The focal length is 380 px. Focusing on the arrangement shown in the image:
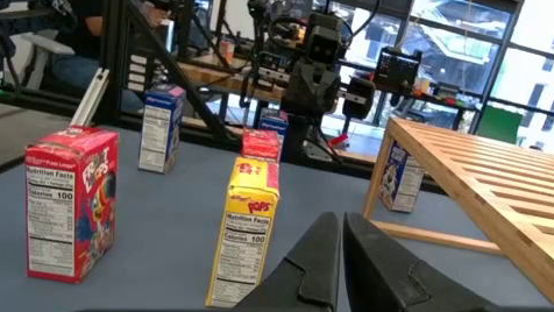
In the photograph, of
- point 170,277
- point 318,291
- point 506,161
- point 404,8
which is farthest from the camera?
point 404,8

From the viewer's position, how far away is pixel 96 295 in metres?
0.302

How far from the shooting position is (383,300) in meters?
0.064

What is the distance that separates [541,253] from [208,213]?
329 mm

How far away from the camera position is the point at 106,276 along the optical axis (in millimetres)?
321

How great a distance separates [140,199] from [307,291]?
40.1 centimetres

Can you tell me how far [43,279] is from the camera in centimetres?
30.6

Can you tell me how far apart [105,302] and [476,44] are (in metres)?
4.129

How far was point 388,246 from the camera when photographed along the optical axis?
0.259 ft

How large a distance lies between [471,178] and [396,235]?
0.212 meters

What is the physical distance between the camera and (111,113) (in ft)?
2.402

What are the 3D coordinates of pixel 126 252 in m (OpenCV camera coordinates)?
(-0.135, 0.087, 0.351)

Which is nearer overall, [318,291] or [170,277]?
[318,291]

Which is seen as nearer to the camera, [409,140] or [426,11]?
[409,140]

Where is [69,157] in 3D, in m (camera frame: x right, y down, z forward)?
(-0.146, 0.002, 0.281)

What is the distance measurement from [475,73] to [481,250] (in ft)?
12.372

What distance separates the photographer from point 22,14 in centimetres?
87.8

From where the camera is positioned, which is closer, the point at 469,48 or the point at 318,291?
the point at 318,291

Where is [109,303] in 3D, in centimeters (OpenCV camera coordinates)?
(-12.6, 11.2, 29.6)

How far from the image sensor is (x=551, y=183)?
12.74 inches

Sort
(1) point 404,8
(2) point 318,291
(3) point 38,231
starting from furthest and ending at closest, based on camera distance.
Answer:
(1) point 404,8, (3) point 38,231, (2) point 318,291

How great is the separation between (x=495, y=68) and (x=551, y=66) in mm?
583

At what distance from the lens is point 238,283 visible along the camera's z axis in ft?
1.007
